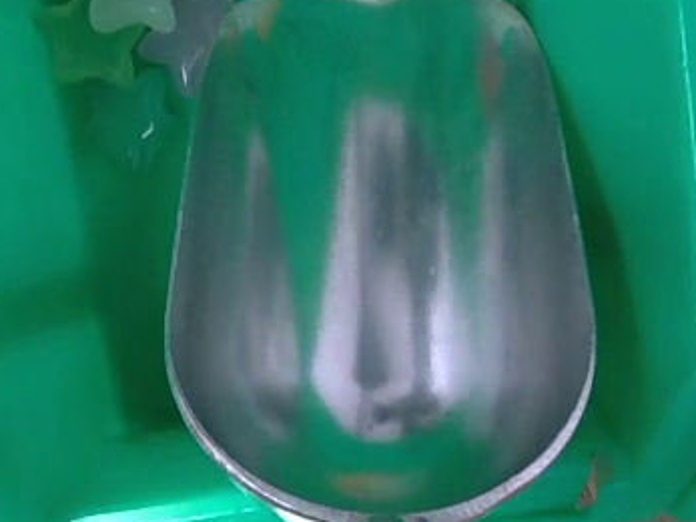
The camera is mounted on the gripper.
The spot at pixel 438,93 is how far from the camera?
A. 27.5 centimeters
B. 13.1 centimeters
B
Estimate the distance between the camera and the spot at pixel 83,356.
A. 3.5 centimeters
B. 7.2 centimeters
C. 31.7 centimeters
D. 15.1 centimeters
D
Could you figure out which of the spot at pixel 400,53 and the spot at pixel 99,352 is farther away?
A. the spot at pixel 99,352
B. the spot at pixel 400,53
A
